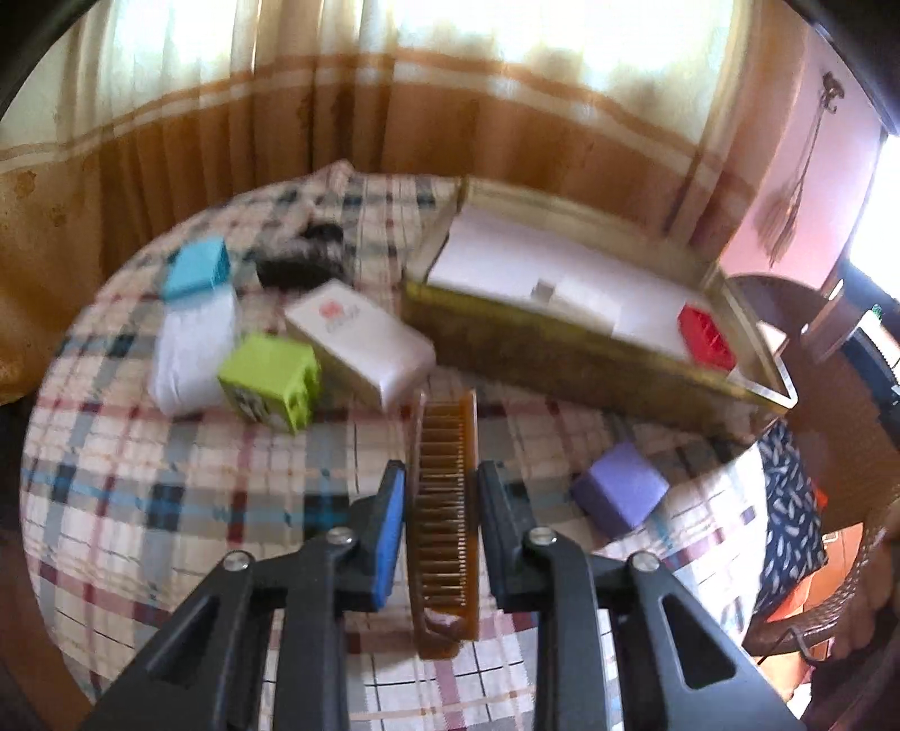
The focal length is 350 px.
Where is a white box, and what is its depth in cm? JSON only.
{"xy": [360, 340], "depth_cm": 16.9}
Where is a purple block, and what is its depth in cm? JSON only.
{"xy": [621, 495], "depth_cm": 14.0}
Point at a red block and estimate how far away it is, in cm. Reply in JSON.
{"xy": [705, 337], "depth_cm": 20.4}
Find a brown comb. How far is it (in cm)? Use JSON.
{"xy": [445, 517], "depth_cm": 10.2}
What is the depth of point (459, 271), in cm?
25.3
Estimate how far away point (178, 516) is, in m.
0.12
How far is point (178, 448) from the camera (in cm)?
13.8
